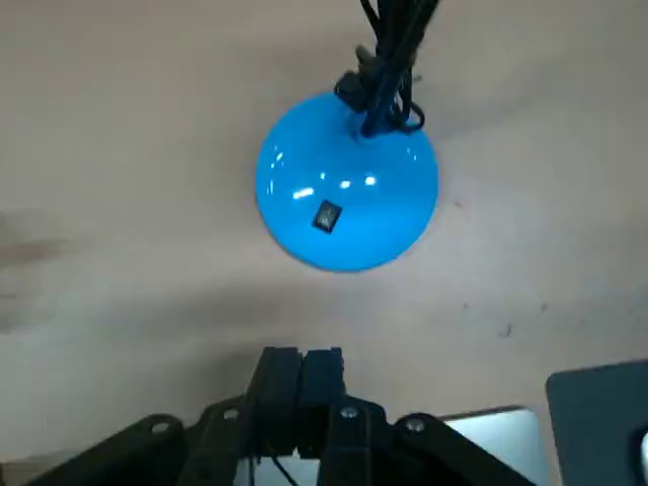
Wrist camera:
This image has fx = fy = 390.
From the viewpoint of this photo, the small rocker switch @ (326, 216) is 26.8 cm away.
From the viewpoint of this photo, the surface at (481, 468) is 8.3 cm away.
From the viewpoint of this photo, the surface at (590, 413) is 29.4 cm away.
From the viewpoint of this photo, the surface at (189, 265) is 30.0 cm away.
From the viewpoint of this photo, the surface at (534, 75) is 31.8 cm away.
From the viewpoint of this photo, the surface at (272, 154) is 29.8 cm away.
